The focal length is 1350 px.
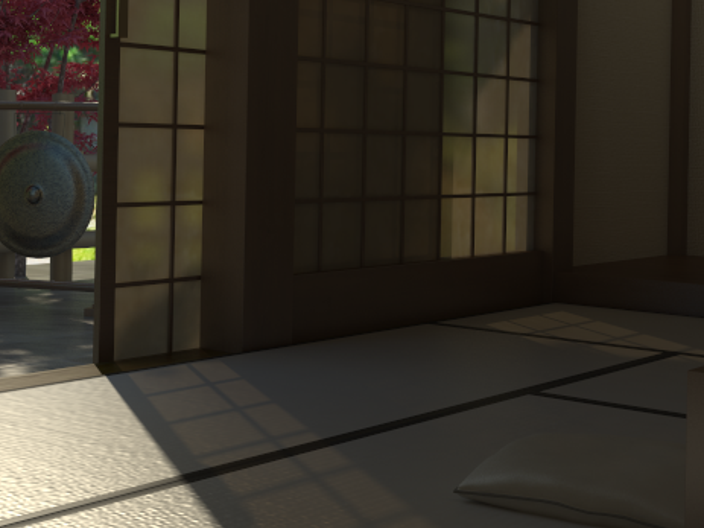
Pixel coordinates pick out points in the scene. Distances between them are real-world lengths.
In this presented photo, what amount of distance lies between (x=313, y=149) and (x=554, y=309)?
1.49 m

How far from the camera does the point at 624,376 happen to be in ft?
13.5

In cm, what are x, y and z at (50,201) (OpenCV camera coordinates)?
(-138, -28, 611)

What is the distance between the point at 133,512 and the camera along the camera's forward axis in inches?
97.9

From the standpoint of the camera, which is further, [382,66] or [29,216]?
[29,216]

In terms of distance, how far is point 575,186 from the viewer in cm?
628

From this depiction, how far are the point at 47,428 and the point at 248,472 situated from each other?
2.00ft

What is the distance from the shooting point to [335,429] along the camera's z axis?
324 cm

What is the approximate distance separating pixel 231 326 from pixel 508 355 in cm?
90

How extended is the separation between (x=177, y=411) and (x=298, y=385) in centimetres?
50

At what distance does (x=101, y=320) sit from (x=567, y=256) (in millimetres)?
2630

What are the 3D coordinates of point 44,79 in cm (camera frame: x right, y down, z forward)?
(-200, -119, 861)

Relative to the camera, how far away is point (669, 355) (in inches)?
179

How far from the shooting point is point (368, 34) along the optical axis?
16.2 ft

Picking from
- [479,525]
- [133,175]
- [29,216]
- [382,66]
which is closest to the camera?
[479,525]

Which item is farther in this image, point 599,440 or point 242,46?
point 242,46

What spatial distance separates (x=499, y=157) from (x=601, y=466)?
10.7 ft

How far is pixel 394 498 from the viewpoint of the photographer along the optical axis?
104 inches

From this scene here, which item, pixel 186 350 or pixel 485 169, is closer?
pixel 186 350

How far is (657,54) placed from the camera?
22.7ft

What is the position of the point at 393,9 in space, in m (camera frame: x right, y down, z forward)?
(0.16, -0.96, 5.07)

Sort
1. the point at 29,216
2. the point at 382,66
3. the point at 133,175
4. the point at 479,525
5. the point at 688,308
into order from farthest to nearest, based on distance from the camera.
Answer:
the point at 29,216 → the point at 688,308 → the point at 382,66 → the point at 133,175 → the point at 479,525

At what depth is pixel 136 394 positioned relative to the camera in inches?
142
